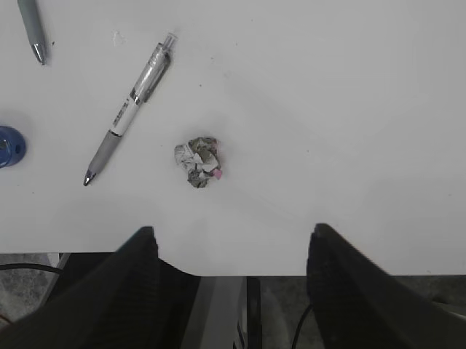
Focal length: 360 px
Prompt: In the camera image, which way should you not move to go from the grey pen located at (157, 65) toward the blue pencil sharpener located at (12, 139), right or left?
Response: right

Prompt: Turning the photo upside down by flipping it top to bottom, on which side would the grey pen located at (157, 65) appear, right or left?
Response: left

